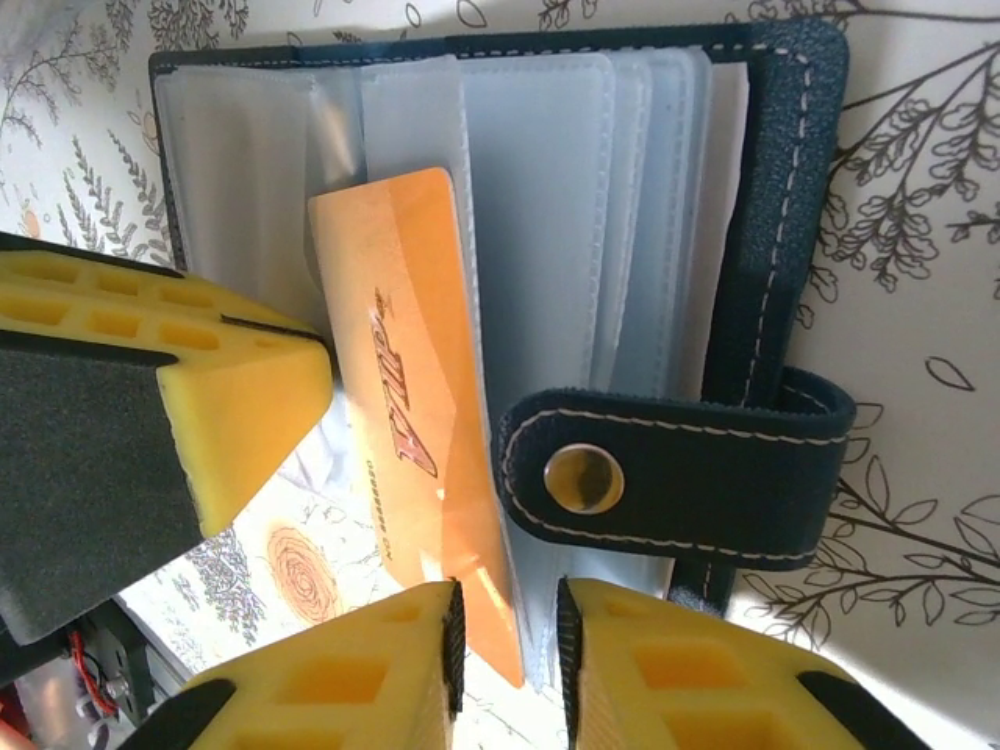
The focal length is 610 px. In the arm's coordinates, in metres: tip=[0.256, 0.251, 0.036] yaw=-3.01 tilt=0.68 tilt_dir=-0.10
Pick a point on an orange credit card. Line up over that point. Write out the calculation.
Orange credit card: pixel (386, 235)
Spot straight below the gripper: (549, 575)
Offset right in the picture ~ -0.026 m
Offset up in the picture ~ 0.055 m
Picture right, in the arm's axes = (cos(yaw), sin(yaw)) = (cos(-3.01), sin(-3.01)) = (-0.991, -0.131)
Picture up, in the arm's axes = (-sin(yaw), cos(yaw)) = (0.131, -0.991)
Move = offset right * picture right + offset up * picture up = -0.026 * (-0.991, -0.131) + 0.055 * (0.131, -0.991) = (0.033, -0.051) m
Goal = tip + move = (0.256, 0.251) + (0.033, -0.051) = (0.289, 0.200) m
Distance to move = sqrt(0.033**2 + (-0.051)**2) = 0.061 m
Lined up before moving (within 0.02 m)? 0.061 >= 0.02, so no
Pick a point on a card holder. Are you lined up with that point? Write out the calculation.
Card holder: pixel (727, 475)
Spot straight below the gripper: (549, 575)
Offset right in the picture ~ 0.029 m
Offset up in the picture ~ 0.029 m
Picture right, in the arm's axes = (cos(yaw), sin(yaw)) = (cos(-3.01), sin(-3.01)) = (-0.991, -0.131)
Picture up, in the arm's axes = (-sin(yaw), cos(yaw)) = (0.131, -0.991)
Move = offset right * picture right + offset up * picture up = 0.029 * (-0.991, -0.131) + 0.029 * (0.131, -0.991) = (-0.025, -0.033) m
Goal = tip + move = (0.256, 0.251) + (-0.025, -0.033) = (0.231, 0.218) m
Distance to move = sqrt((-0.025)**2 + (-0.033)**2) = 0.041 m
Lined up (within 0.02 m)? 0.041 >= 0.02, so no
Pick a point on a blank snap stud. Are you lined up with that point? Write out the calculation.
Blank snap stud: pixel (585, 480)
Spot straight below the gripper: (549, 575)
Offset right in the picture ~ 0.016 m
Offset up in the picture ~ 0.028 m
Picture right, in the arm's axes = (cos(yaw), sin(yaw)) = (cos(-3.01), sin(-3.01)) = (-0.991, -0.131)
Picture up, in the arm's axes = (-sin(yaw), cos(yaw)) = (0.131, -0.991)
Move = offset right * picture right + offset up * picture up = 0.016 * (-0.991, -0.131) + 0.028 * (0.131, -0.991) = (-0.012, -0.030) m
Goal = tip + move = (0.256, 0.251) + (-0.012, -0.030) = (0.244, 0.221) m
Distance to move = sqrt((-0.012)**2 + (-0.030)**2) = 0.032 m
Lined up (within 0.02 m)? 0.032 >= 0.02, so no
